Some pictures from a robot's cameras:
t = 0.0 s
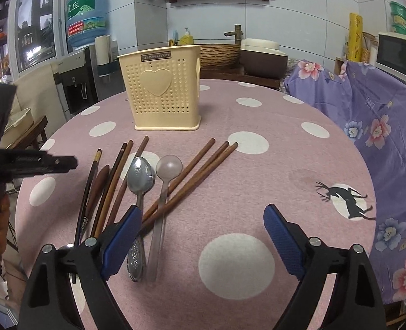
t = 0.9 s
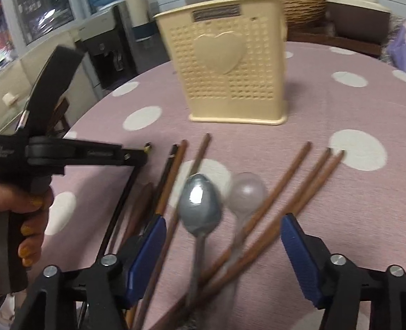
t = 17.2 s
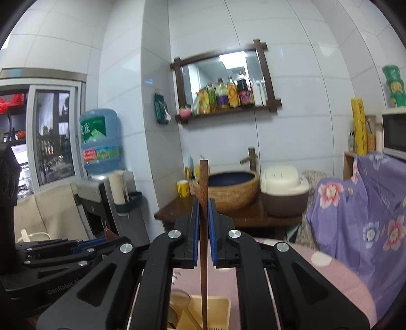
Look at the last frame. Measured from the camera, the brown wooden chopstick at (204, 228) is 12 centimeters away.
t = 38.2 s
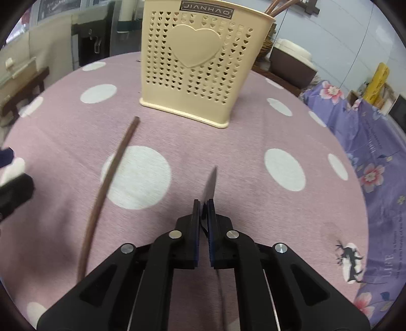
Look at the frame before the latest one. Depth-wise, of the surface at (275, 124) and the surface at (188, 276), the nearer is the surface at (188, 276).
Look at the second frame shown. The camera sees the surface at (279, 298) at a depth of 12 centimeters.
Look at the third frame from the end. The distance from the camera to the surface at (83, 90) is 98 centimeters.
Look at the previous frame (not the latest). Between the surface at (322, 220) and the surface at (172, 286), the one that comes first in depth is the surface at (172, 286).
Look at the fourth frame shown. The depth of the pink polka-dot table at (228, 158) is 18 centimeters.
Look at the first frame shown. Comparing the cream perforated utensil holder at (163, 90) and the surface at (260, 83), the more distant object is the surface at (260, 83).
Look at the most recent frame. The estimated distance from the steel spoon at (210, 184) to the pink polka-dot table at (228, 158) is 4 centimeters.
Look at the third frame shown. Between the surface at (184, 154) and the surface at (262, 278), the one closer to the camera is the surface at (262, 278).
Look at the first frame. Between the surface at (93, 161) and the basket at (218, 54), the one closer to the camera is the surface at (93, 161).
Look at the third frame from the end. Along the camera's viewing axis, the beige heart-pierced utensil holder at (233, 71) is 23 centimeters out.
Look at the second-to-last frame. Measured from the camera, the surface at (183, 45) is 106 centimeters away.
